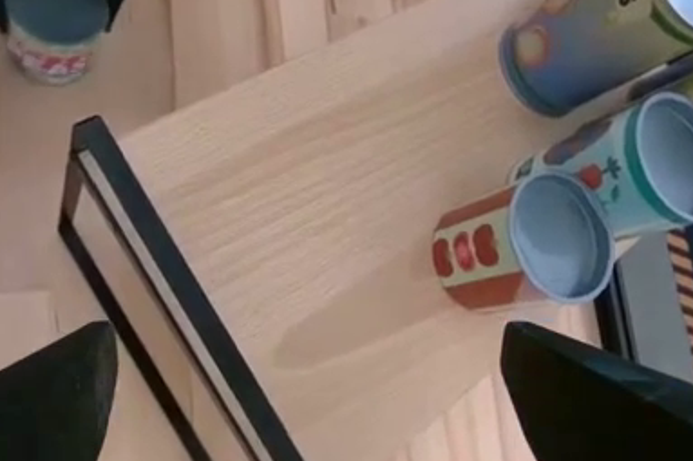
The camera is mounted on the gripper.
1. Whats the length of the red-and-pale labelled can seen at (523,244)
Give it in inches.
3.3 inches
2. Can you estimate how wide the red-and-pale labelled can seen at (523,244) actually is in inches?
2.2 inches
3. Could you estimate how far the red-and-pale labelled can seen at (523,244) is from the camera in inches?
10.5 inches
